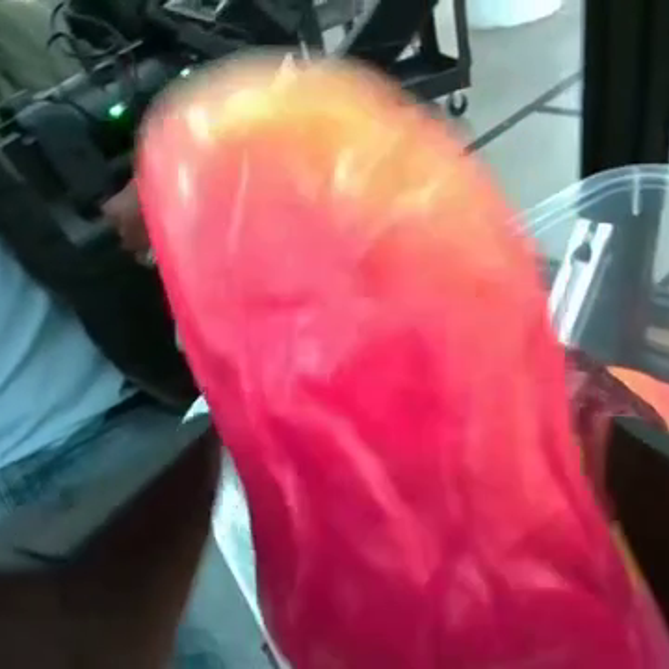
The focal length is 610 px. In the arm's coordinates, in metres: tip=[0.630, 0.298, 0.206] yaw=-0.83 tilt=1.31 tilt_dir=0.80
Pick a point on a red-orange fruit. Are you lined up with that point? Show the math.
Red-orange fruit: at (376, 354)
Going straight down, the gripper lands at: (416, 440)
Offset right in the image ~ -0.003 m
Offset up in the image ~ -0.006 m (measured parallel to the ground, though from here the point appears above the landing spot)
Image right, in the arm's axes = (cos(yaw), sin(yaw)) = (cos(-0.83), sin(-0.83)) = (0.675, -0.738)
Image up, in the arm's axes = (-sin(yaw), cos(yaw)) = (0.738, 0.675)
Move = offset right * image right + offset up * image up = -0.003 * (0.675, -0.738) + (-0.006) * (0.738, 0.675) = (-0.006, -0.002) m
Goal = tip + move = (0.630, 0.298) + (-0.006, -0.002) = (0.624, 0.296) m
Distance to move = sqrt((-0.006)**2 + (-0.002)**2) = 0.006 m
Lined up (within 0.02 m)? 0.006 < 0.02, so yes
